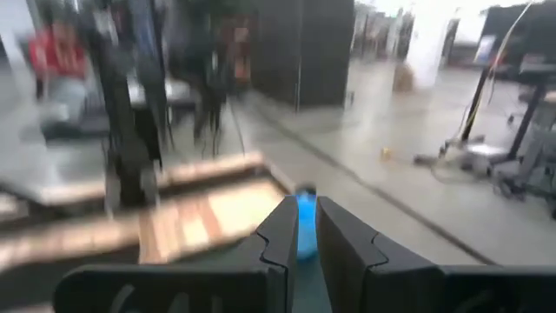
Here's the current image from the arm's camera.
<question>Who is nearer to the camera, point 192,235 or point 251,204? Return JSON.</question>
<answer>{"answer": "point 192,235"}</answer>
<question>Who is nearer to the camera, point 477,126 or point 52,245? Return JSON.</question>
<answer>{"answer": "point 52,245"}</answer>
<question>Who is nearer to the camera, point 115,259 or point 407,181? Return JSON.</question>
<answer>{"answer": "point 115,259"}</answer>
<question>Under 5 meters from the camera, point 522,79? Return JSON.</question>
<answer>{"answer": true}</answer>
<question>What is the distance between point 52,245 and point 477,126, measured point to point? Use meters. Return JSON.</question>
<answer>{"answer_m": 4.328}</answer>
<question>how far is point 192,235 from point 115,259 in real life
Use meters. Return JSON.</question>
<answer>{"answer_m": 0.148}</answer>
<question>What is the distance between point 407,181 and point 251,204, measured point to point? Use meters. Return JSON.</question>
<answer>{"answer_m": 2.278}</answer>
